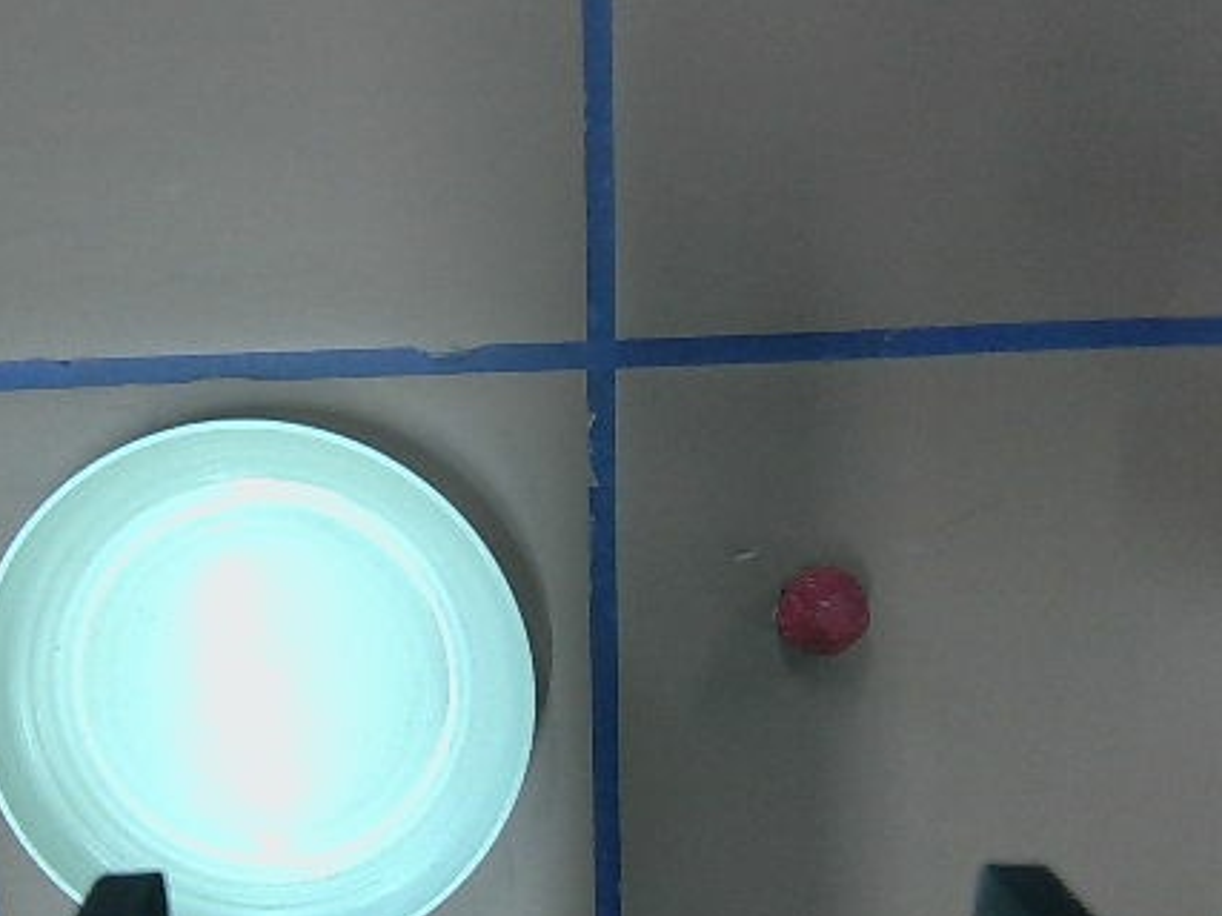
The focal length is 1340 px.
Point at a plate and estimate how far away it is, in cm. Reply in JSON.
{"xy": [256, 688], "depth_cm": 48.4}
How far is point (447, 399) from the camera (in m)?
0.469
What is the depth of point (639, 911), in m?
0.508
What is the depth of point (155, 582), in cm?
47.6
